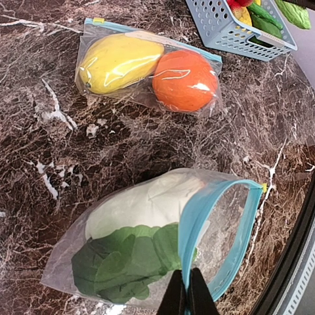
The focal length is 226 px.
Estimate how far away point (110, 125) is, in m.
0.23
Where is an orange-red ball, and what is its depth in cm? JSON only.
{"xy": [182, 80], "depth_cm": 22.2}
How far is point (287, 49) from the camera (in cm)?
38.5
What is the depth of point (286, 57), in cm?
53.8
